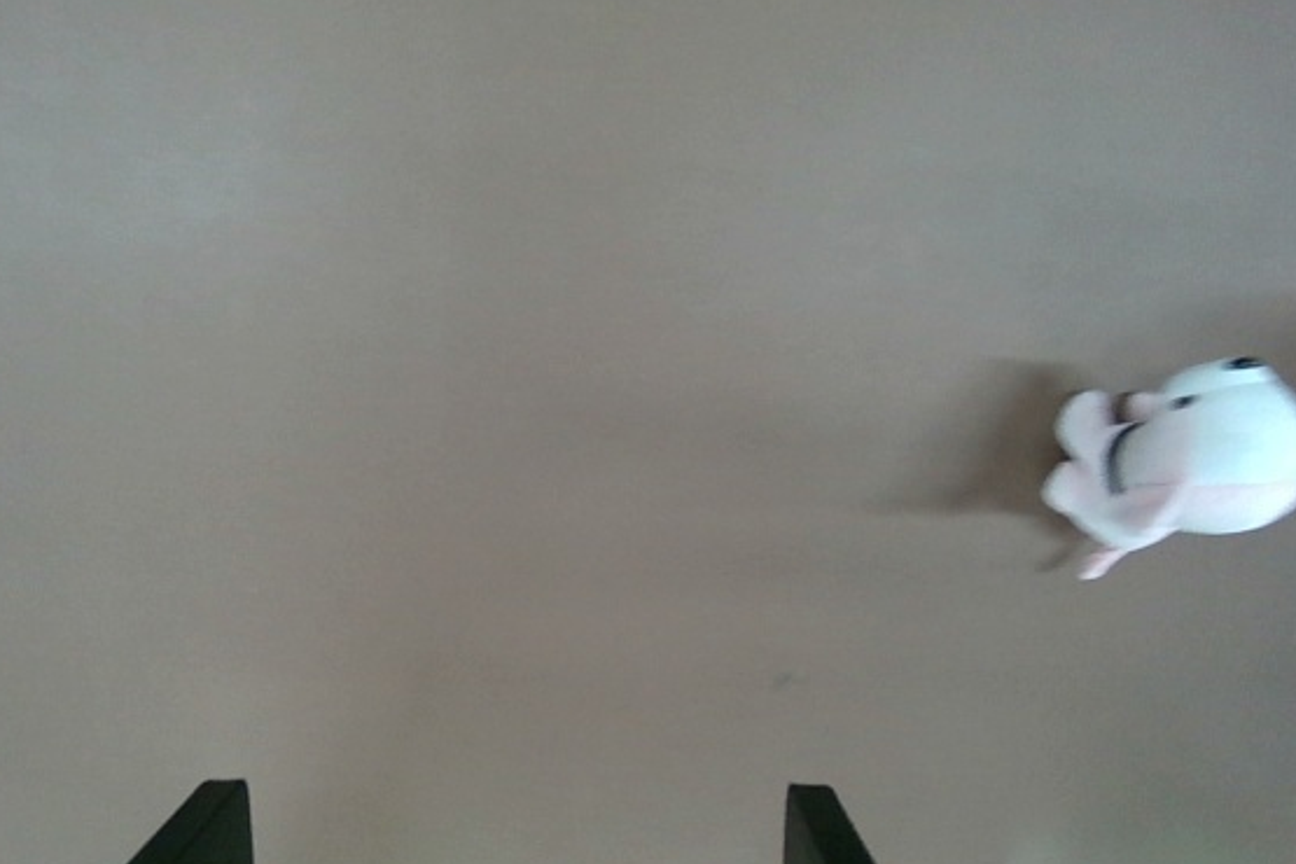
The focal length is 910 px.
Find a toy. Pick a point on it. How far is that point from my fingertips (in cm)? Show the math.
Where the fingertips would meet: at (518, 837), depth ≈ 16.4 cm
Toy: at (1213, 451), depth ≈ 55.8 cm
Ahead = object depth − fingertip depth = 55.8 − 16.4 = 39.4 cm
Right of the fingertips ≈ 40.7 cm
Down from the fingertips ≈ -9.0 cm
Straight-line distance = √(ahead² + right² + down²) = √(39.4² + 40.7² + (-9.0)²) = 57.4 cm
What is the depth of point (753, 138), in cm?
63.0
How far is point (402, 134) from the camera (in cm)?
60.1
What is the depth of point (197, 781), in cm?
68.6
